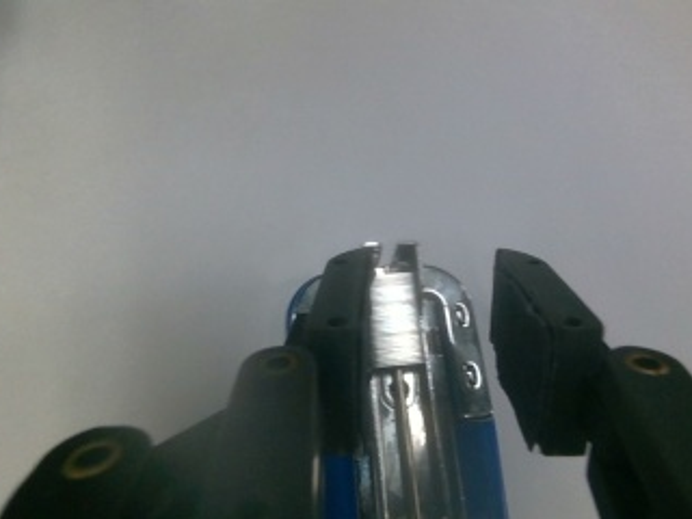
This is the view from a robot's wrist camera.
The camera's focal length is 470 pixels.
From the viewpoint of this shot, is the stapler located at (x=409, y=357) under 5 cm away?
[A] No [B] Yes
A
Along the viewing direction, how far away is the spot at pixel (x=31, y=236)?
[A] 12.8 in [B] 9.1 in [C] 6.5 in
C
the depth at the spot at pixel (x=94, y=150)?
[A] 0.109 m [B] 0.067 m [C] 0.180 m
C
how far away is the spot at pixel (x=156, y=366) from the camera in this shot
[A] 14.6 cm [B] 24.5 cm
A
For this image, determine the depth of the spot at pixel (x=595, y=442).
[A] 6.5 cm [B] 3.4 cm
A
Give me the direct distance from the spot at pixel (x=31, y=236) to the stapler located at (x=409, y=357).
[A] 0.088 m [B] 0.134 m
B
